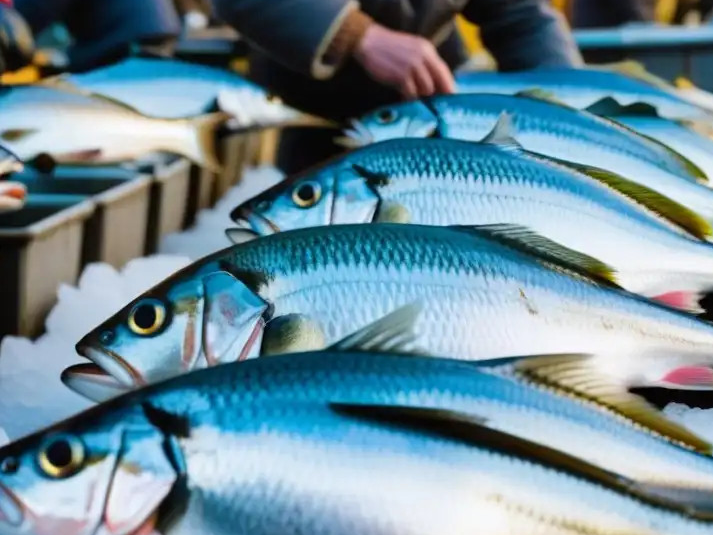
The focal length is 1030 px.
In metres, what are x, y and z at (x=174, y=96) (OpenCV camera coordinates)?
(-0.48, -0.45, 2.76)

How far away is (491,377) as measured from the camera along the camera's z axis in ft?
3.08

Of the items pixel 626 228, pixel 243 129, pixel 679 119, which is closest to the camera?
pixel 626 228

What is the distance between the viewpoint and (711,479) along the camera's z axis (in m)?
0.90

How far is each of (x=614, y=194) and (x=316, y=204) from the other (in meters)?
0.43

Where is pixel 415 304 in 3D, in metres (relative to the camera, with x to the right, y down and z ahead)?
(0.06, 0.04, 1.03)

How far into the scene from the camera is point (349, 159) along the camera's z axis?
1.47 m

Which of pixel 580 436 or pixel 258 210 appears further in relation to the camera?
pixel 258 210

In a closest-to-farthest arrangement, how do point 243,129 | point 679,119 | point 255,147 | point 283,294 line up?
1. point 283,294
2. point 679,119
3. point 243,129
4. point 255,147

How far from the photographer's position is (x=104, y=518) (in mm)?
816

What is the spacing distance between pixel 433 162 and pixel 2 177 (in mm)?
800

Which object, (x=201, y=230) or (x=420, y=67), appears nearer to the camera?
(x=420, y=67)

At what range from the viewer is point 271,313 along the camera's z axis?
3.70ft

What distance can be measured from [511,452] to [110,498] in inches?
13.0

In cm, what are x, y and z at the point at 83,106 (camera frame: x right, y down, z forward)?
(-60, -36, 232)

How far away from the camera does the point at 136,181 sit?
227 centimetres

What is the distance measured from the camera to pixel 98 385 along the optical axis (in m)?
1.12

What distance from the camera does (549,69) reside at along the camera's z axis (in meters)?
2.42

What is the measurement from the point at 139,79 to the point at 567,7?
30.5 ft

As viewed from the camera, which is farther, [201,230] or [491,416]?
[201,230]

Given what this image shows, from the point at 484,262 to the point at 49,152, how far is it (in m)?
1.36

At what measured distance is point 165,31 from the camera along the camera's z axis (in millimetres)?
4276

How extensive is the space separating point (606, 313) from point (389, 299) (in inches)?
10.3
